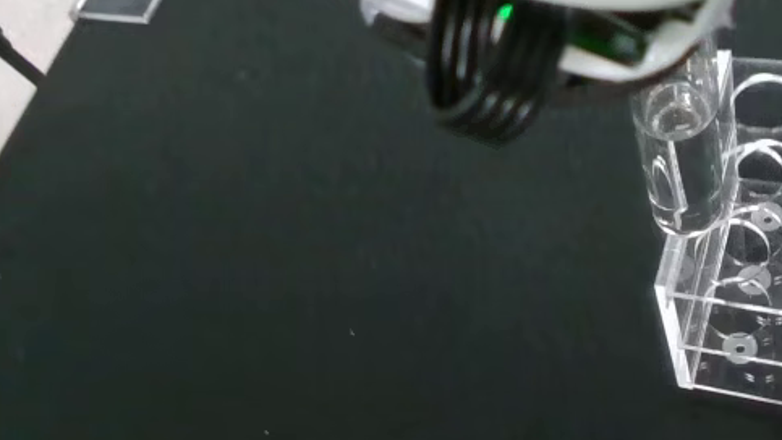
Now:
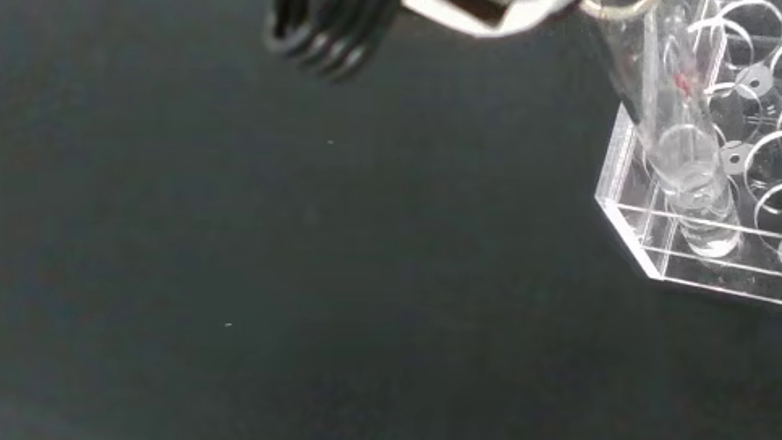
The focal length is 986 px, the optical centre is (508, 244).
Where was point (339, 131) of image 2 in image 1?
[382, 256]
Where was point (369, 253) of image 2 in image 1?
[409, 366]
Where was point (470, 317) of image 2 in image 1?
[508, 425]
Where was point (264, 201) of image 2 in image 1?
[307, 319]
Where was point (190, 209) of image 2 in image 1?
[233, 326]
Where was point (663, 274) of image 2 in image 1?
[693, 380]
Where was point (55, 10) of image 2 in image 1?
[110, 149]
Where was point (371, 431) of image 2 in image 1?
out of view
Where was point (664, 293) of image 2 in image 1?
[692, 402]
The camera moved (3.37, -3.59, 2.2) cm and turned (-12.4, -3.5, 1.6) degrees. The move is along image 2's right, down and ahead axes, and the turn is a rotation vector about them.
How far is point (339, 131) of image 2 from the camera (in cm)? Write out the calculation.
Same point in image 1: (382, 256)
Lens distortion: small
Without the rotation = (382, 256) rotated by (12.4, 3.5, -1.6) degrees = (438, 43)
Parallax in x = 438 - 339 = 99 px
Pixels from centre = 438 - 508 = -70 px
Depth = (focal length × move right - pixels from centre × move ahead) / parallax = (986 × 3.37 - (-70) × 2.2) / 99 = (3322.82 - (-154)) / 99 = 3476.82 / 99 = 35.1 cm
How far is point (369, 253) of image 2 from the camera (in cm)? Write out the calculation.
Same point in image 1: (409, 366)
Lens distortion: small
Without the rotation = (409, 366) rotated by (12.4, 3.5, -1.6) degrees = (470, 153)
Parallax in x = 470 - 369 = 101 px
Pixels from centre = 470 - 508 = -38 px
Depth = (focal length × move right - pixels from centre × move ahead) / parallax = (986 × 3.37 - (-38) × 2.2) / 101 = (3322.82 - (-83.6)) / 101 = 3406.42 / 101 = 33.7 cm
